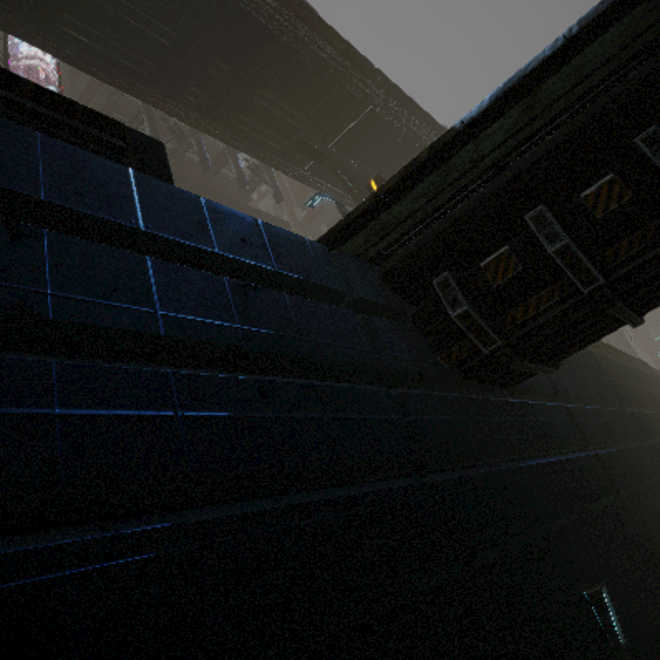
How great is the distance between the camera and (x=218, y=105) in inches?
676

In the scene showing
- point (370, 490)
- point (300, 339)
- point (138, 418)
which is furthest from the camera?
point (300, 339)

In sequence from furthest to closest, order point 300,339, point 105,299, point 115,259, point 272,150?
point 272,150, point 300,339, point 115,259, point 105,299

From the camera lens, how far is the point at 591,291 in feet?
19.6

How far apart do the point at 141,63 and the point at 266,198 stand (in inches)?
1071

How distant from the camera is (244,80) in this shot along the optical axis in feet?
54.6

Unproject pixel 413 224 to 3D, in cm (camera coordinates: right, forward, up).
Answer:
(113, 708, 145)

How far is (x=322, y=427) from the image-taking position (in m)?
4.42

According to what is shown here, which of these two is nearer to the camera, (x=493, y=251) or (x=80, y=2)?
(x=493, y=251)

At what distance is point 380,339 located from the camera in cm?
606

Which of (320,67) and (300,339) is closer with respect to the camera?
(300,339)

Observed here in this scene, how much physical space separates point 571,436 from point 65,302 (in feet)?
28.5

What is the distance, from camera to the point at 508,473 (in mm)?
6659

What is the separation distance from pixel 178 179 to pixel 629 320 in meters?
21.9

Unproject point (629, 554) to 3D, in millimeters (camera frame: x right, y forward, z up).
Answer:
(4646, 8963, -3406)

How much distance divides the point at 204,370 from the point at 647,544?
9.48 m

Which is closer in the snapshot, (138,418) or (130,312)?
(138,418)

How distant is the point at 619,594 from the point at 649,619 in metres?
0.77

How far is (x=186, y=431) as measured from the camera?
133 inches

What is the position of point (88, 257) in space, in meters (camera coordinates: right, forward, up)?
(-1.60, 3.47, 0.49)

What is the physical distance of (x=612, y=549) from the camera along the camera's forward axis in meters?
8.53

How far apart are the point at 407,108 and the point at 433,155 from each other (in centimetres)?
1725

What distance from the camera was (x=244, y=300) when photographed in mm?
4513
